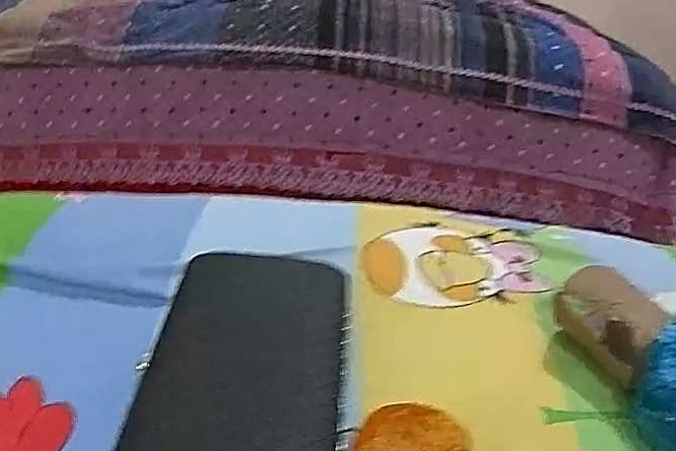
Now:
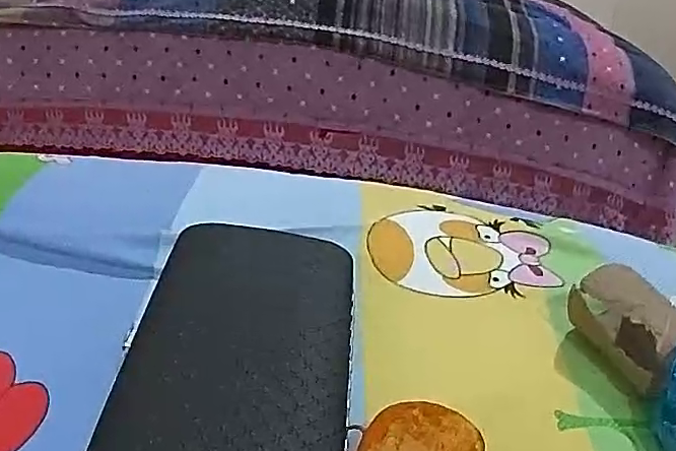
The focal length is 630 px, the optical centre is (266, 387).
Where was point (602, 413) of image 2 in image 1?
[588, 407]
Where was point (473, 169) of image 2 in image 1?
[478, 181]
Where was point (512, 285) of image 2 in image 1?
[501, 293]
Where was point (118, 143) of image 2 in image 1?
[131, 176]
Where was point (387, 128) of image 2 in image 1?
[391, 147]
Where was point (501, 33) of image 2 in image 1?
[497, 45]
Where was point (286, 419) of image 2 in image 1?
[287, 424]
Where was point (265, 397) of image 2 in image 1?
[267, 406]
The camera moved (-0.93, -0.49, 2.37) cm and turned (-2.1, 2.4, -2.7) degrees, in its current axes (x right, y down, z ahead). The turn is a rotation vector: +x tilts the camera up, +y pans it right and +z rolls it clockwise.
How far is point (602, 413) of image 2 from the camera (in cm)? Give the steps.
In image 1: (588, 407)
Lens distortion: too large to triangulate
Estimated depth ~ 24.1 cm
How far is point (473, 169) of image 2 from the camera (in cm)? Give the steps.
In image 1: (478, 181)
Lens distortion: too large to triangulate
Estimated depth ~ 94.0 cm
